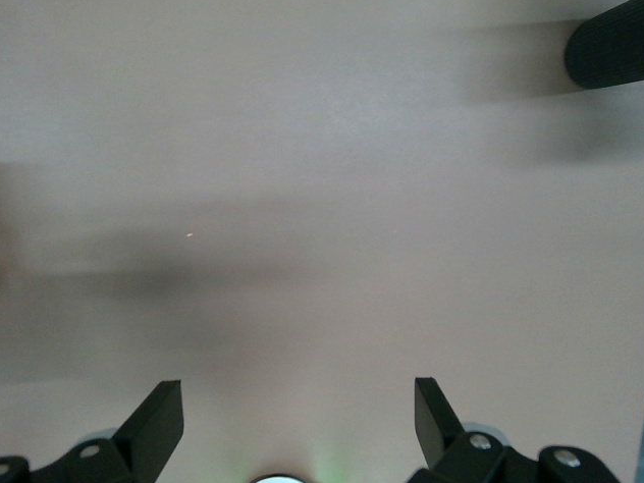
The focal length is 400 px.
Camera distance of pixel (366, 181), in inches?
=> ~23.4 inches
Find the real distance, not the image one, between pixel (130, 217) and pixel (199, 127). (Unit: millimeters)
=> ~171 millimeters
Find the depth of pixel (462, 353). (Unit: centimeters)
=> ~66.6 centimeters
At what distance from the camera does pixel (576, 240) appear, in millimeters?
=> ~625 millimeters
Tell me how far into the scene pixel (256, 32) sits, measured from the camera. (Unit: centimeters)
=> ~54.0 centimeters
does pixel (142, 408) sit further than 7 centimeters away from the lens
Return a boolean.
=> true
